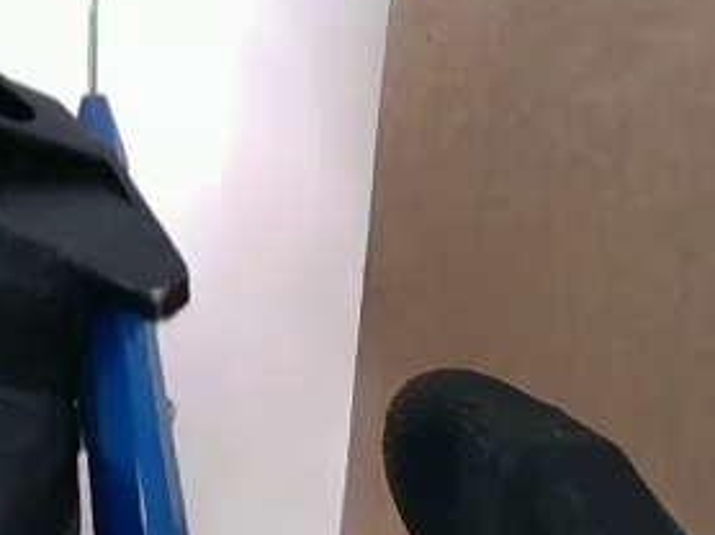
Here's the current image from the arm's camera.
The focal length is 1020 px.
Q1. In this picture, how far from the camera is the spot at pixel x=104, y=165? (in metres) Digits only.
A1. 0.102

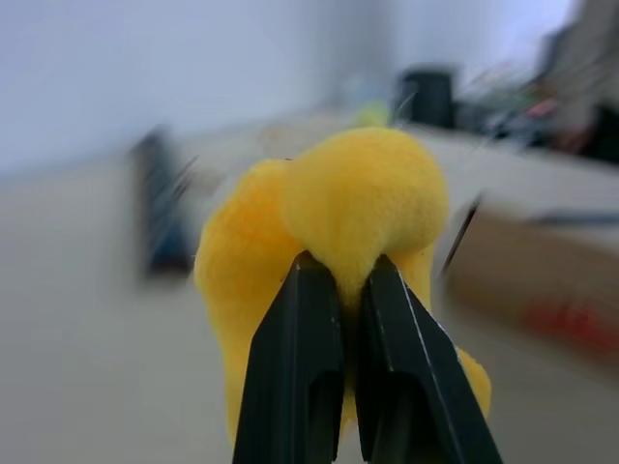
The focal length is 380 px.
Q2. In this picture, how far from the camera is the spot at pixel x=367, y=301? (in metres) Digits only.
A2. 0.069

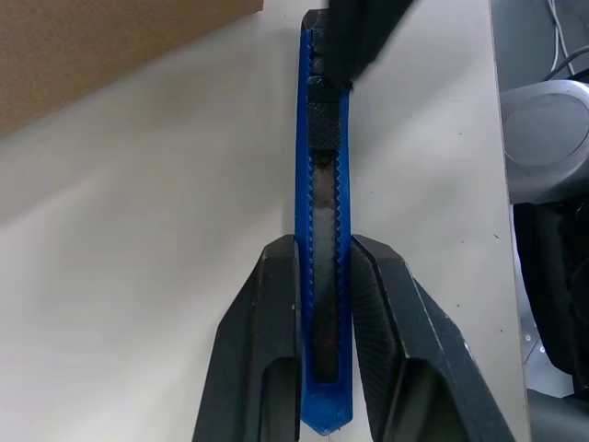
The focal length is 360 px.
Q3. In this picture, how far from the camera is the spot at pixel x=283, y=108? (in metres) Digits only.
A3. 0.116

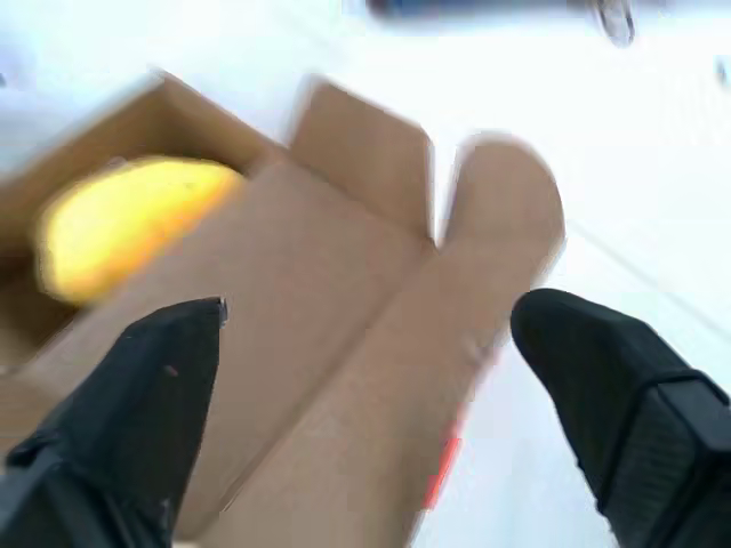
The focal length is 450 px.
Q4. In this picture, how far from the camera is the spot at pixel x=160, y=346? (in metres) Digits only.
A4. 0.069

